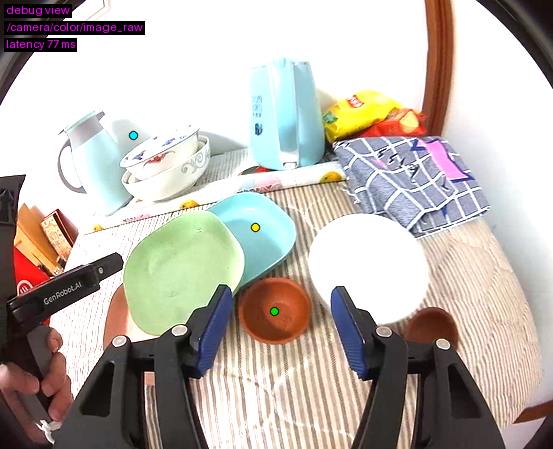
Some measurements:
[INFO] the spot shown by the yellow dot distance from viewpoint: 29.9 centimeters.
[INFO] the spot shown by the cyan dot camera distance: 39.2 centimeters.
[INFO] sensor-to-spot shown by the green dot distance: 22.0 centimeters.
